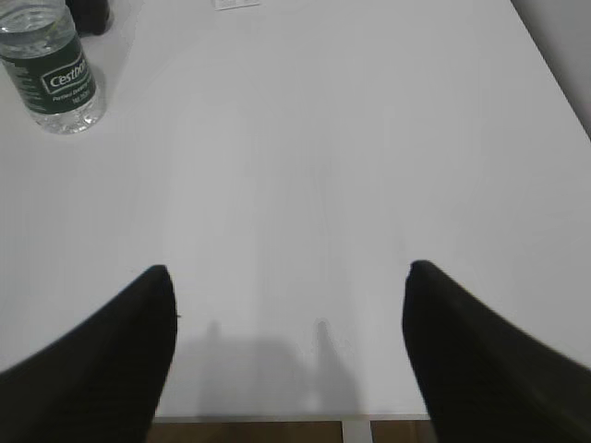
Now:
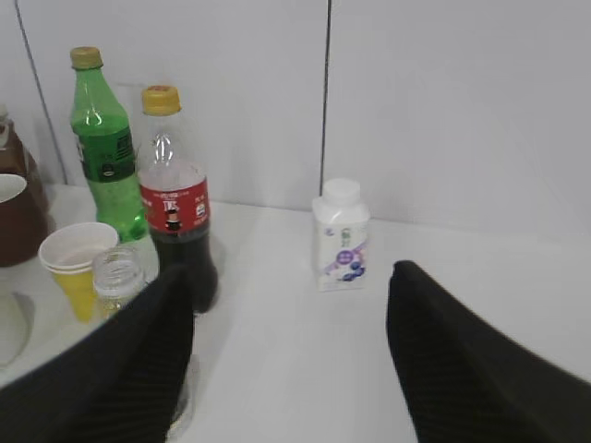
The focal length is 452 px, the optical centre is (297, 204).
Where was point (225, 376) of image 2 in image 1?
[132, 79]
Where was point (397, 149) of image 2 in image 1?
out of view
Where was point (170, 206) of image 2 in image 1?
out of view
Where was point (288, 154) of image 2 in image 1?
out of view
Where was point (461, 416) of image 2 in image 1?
on the gripper
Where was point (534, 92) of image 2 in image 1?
out of view
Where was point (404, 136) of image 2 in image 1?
out of view
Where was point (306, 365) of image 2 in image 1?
[209, 64]
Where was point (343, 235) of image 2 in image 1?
out of view
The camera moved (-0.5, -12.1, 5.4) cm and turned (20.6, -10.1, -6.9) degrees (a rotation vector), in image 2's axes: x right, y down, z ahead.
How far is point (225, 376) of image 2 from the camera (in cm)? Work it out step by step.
Match in image 1: (132, 79)
Lens distortion: small
With the camera's turn undone = (132, 79) rotated by (-20.6, 10.1, 6.9) degrees = (228, 234)
Shift in y = 234 - 376 = -142 px
Pixels from centre = 234 - 204 = 30 px
Depth = (focal length * move down - pixels from centre * move ahead) / shift = (452 * (-12.1) - 30 * 5.4) / (-142) = (-5469.2 - 162) / (-142) = -5631.2 / (-142) = 39.7 cm
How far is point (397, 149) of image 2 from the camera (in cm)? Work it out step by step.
Match in image 1: out of view, so can't triangulate
Depth by eye: about 55.6 cm
